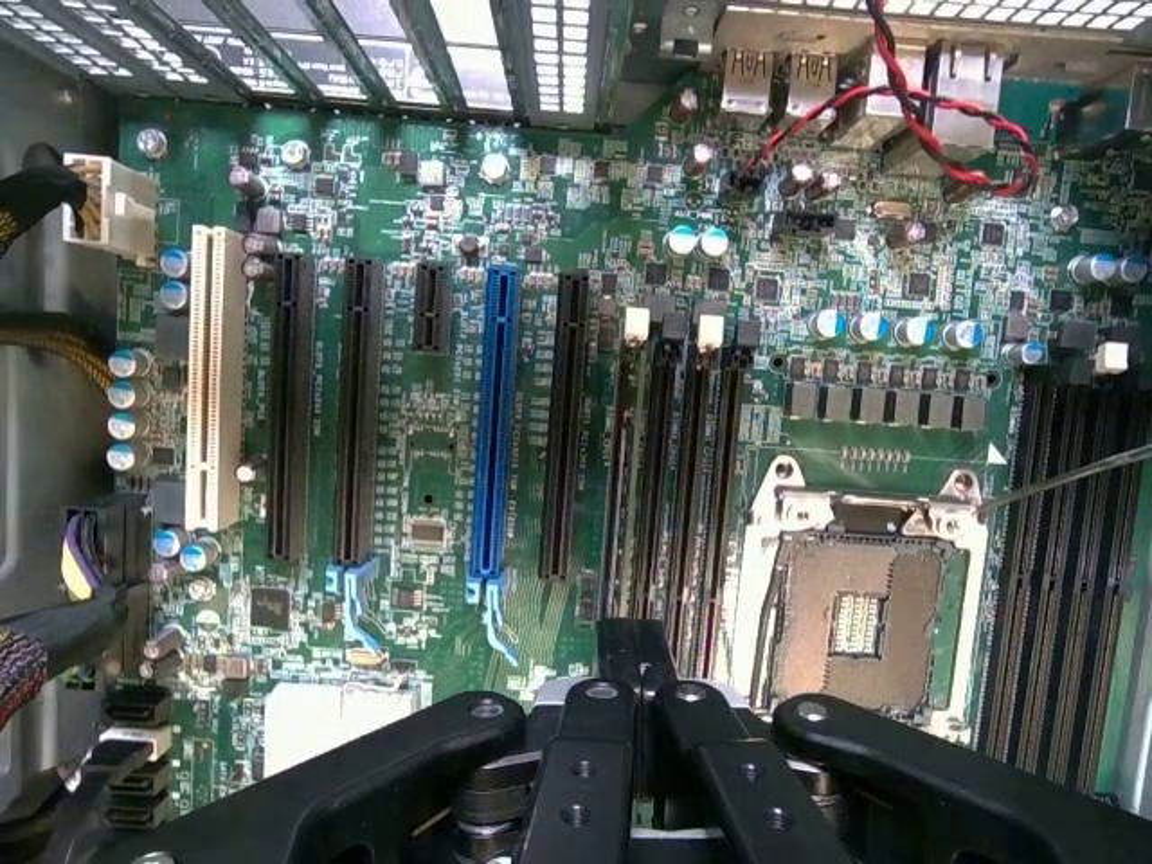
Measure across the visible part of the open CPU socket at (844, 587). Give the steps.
True size ≈ 7.7 cm
Opposite edges: (739, 572), (978, 608)
Apparent size = √((978 - 739)² + (608 - 572)²) = 242 px
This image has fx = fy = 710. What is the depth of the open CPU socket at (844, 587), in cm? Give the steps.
Distance from the camera = focal length × true size / apparent size = 710 × 7.7 / 242 = 22.6 cm
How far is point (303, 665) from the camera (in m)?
0.221
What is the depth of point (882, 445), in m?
0.217
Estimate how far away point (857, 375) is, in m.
0.214
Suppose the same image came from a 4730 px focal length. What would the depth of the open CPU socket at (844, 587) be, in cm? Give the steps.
Distance from the camera = focal length × true size / apparent size = 4730 × 7.7 / 242 = 150.5 cm
